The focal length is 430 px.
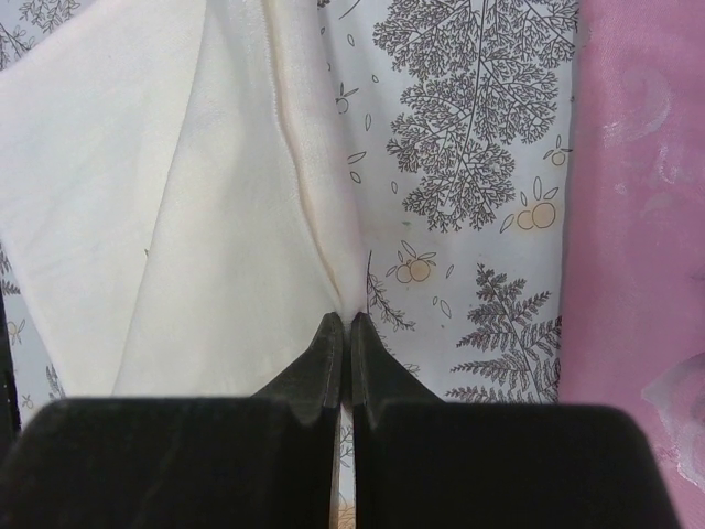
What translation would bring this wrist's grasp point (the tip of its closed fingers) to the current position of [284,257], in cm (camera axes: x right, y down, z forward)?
(-3.2, -2.5, 6.0)

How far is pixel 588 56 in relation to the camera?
0.556 feet

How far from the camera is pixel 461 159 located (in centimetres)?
19.5

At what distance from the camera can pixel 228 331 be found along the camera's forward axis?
0.739ft

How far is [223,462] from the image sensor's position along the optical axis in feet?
0.100

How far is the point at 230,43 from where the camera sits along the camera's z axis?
0.205 m

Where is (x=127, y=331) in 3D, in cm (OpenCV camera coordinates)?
(-13.4, 3.7, 25.4)

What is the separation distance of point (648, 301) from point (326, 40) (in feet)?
0.593

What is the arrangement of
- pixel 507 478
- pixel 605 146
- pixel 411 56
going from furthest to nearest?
pixel 411 56 > pixel 605 146 > pixel 507 478

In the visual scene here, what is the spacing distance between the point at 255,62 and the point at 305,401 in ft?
0.559

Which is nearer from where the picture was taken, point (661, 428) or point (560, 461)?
point (560, 461)

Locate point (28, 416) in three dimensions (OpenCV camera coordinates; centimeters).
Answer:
(-21.9, 9.9, 28.8)

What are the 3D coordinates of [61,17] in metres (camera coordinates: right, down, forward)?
(-0.162, -0.140, 0.238)

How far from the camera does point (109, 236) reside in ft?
0.814

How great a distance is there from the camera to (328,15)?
20.1 centimetres

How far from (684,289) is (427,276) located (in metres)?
0.102

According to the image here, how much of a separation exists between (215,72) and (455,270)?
0.151 meters

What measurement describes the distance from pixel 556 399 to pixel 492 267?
0.223ft

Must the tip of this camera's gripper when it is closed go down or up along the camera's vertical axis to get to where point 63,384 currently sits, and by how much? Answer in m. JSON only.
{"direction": "down", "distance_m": 0.055}

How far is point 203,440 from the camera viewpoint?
32 millimetres

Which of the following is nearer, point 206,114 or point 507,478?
point 507,478

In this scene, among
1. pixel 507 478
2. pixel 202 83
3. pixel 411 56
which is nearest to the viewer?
pixel 507 478

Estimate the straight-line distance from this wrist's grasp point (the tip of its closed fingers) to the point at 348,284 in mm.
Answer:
14

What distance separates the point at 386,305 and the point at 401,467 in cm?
18.2

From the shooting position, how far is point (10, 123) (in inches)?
10.14

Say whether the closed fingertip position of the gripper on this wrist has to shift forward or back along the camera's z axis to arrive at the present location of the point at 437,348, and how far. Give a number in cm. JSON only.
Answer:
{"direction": "forward", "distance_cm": 6.0}

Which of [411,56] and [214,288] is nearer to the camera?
[411,56]
